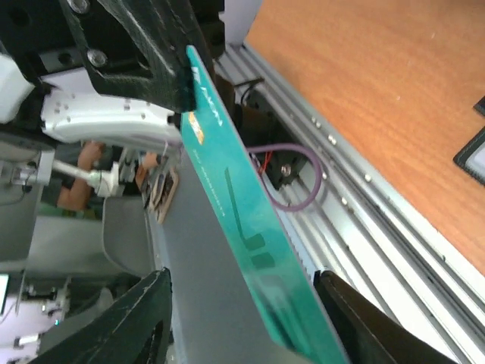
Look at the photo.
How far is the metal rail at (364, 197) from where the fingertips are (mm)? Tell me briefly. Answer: Looks like 257 mm.
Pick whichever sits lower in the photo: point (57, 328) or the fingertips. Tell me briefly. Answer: Point (57, 328) is lower in the photo.
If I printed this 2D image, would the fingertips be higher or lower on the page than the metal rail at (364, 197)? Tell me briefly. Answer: The fingertips are lower in the 2D image.
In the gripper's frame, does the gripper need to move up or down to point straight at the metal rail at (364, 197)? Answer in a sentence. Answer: You'd move down.
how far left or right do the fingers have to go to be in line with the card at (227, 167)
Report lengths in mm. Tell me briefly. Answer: Estimate: 4 mm left.
